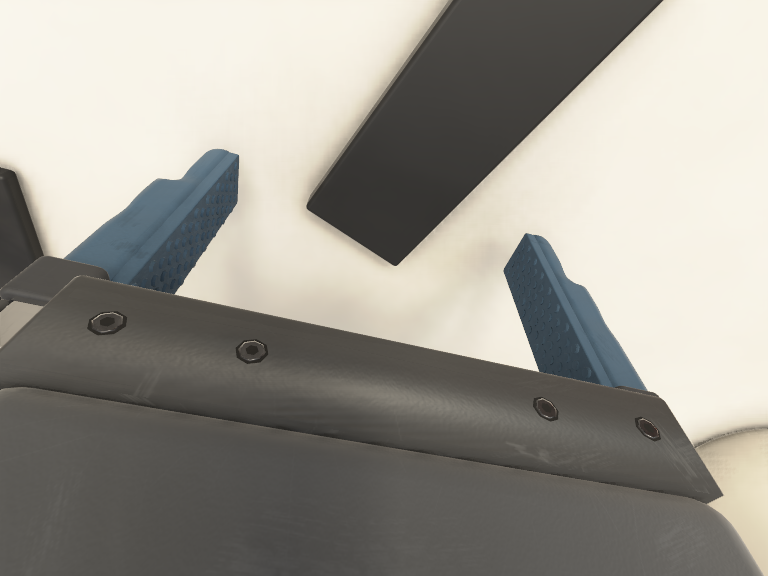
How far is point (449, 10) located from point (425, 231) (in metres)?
0.078

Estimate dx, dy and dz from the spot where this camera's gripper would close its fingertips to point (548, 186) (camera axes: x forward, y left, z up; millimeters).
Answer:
(15, -71, 16)

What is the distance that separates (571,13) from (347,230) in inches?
4.19

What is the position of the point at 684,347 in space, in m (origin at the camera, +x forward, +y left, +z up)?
(0.227, -0.178, -0.035)

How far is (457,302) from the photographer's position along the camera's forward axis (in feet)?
0.685

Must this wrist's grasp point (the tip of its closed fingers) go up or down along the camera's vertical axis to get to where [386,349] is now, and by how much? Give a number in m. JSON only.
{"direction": "down", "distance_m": 0.038}

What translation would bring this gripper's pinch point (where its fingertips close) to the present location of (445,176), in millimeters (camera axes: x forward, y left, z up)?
(1, -24, 16)

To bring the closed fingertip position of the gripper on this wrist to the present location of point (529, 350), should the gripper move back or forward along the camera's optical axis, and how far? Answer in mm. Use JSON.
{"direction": "forward", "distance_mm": 82}

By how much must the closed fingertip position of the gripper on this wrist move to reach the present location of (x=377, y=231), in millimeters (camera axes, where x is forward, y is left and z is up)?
(17, 3, -3)

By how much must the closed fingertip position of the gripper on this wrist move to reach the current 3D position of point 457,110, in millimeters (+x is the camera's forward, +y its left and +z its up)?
(-15, -26, 35)

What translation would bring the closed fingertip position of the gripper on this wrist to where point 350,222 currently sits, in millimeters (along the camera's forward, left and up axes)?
(15, 14, 1)

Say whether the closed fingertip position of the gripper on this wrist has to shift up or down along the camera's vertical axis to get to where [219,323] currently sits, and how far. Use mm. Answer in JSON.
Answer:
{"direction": "down", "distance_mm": 33}

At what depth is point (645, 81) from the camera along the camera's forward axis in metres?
0.139

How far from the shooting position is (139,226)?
0.300 feet

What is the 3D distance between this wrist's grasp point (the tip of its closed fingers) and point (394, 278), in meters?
0.054

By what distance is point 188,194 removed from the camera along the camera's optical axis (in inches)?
4.24

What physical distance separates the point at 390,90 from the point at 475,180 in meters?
0.047

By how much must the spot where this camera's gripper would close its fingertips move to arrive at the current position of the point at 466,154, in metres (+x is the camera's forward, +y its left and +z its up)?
(-0.005, -0.031, 0.023)

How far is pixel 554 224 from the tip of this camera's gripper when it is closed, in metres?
0.083

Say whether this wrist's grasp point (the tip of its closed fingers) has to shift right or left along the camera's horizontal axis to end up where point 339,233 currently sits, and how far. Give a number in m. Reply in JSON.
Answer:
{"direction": "left", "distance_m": 0.021}
